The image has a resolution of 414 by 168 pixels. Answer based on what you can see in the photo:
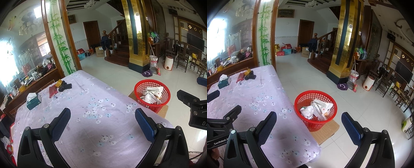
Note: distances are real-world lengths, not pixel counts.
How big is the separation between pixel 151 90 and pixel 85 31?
15.797ft

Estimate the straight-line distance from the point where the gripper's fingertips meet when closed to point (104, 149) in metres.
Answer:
0.203

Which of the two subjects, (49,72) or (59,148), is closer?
(59,148)

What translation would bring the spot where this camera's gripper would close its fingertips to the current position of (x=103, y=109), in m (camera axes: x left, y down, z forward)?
(-0.005, 0.072, 0.226)

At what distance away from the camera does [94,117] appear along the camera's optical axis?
1.091 ft

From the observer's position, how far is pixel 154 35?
1.445 meters

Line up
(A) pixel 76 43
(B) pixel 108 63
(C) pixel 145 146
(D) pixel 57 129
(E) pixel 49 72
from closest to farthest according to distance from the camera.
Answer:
(D) pixel 57 129 < (C) pixel 145 146 < (E) pixel 49 72 < (B) pixel 108 63 < (A) pixel 76 43

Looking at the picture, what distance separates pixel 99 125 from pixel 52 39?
106.6 cm

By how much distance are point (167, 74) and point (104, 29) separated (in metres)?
4.698

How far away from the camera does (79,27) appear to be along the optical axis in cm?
344.7

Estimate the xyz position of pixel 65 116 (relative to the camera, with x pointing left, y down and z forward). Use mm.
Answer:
(50, 41, 92)

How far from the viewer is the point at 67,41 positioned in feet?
2.841

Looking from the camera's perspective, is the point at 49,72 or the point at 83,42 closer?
the point at 49,72

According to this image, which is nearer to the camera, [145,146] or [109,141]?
[145,146]

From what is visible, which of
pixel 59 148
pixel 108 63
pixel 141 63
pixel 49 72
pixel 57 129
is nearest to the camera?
pixel 57 129

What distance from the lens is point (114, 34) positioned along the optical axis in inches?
107.04

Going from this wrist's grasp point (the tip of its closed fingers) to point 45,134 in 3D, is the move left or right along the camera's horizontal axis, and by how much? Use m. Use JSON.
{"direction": "left", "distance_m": 0.054}

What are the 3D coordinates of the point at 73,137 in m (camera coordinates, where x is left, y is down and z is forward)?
(0.121, 0.214, 0.262)

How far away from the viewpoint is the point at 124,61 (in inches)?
96.05

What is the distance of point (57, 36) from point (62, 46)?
16.9cm

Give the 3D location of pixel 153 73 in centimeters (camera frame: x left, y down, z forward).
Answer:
(-133.1, -32.4, 180.3)

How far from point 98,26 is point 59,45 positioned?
454.7 cm

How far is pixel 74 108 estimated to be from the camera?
39.6 centimetres

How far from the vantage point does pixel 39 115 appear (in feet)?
1.222

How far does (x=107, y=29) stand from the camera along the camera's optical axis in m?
4.448

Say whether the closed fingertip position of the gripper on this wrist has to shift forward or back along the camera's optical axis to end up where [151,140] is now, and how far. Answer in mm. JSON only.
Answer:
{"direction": "back", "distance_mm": 76}

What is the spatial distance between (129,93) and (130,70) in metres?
0.907
